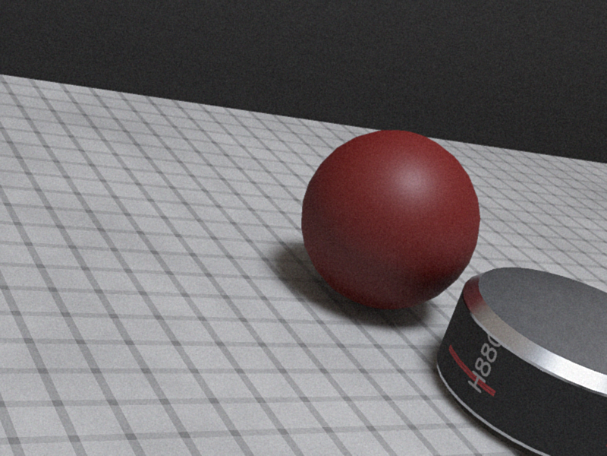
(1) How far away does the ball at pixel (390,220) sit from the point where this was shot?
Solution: 14.5 in
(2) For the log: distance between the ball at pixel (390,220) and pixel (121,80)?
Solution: 13.4 in
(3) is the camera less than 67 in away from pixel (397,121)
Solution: yep
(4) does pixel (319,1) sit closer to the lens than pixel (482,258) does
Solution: nope
